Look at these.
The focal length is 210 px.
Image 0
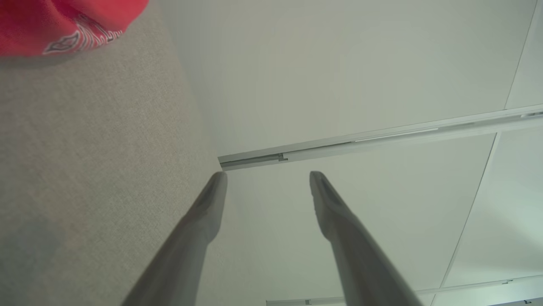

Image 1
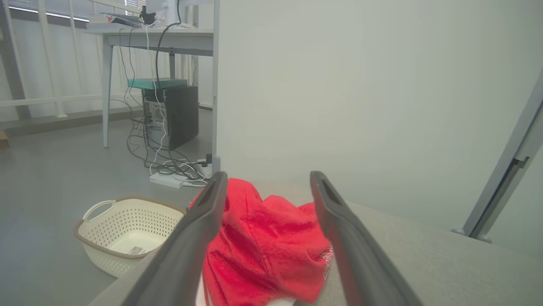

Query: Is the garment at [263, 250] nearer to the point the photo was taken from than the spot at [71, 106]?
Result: Yes
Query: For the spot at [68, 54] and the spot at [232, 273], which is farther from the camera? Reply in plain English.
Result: The spot at [68, 54] is further away.
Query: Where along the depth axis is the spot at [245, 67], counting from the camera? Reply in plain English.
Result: Approximately 778 mm.
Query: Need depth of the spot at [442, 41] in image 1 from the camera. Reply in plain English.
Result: It's roughly 521 mm from the lens.
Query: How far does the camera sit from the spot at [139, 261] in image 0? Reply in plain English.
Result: Maybe 180 mm.
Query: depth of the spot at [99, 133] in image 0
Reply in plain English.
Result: 163 mm or so.
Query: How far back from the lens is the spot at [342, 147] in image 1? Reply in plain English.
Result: 714 mm, roughly.
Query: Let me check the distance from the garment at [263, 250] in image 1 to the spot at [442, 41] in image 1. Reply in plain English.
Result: I'd say 688 mm.
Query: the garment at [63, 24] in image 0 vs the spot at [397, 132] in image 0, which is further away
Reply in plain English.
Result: I think the spot at [397, 132] in image 0.
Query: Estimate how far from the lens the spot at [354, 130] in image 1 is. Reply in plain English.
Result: The depth is 682 mm.
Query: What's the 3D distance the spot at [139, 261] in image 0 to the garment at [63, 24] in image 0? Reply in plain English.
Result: 179 mm or so.
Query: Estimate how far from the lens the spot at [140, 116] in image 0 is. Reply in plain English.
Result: 215 mm.
